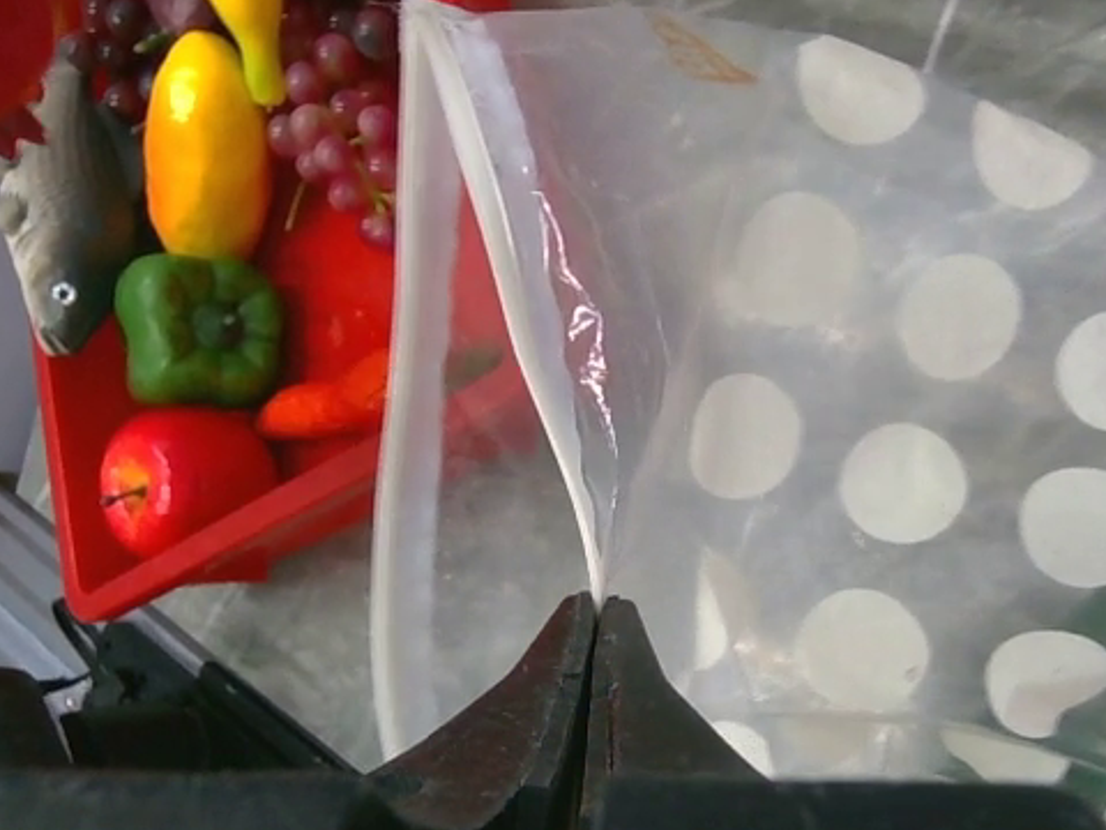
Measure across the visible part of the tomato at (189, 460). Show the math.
True size ≈ 7.7 cm
Opposite edges: (103, 508), (252, 425)
Size in pixels = √((252 - 103)² + (508 - 425)²) = 171 px
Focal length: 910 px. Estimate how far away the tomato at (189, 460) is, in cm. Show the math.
Depth = focal length × true size / size in pixels = 910 × 7.7 / 171 = 41.0 cm
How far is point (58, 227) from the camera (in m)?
0.422
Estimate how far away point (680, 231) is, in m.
0.299
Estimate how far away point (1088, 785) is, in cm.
26.8
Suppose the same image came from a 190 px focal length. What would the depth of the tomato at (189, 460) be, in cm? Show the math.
Depth = focal length × true size / size in pixels = 190 × 7.7 / 171 = 8.6 cm
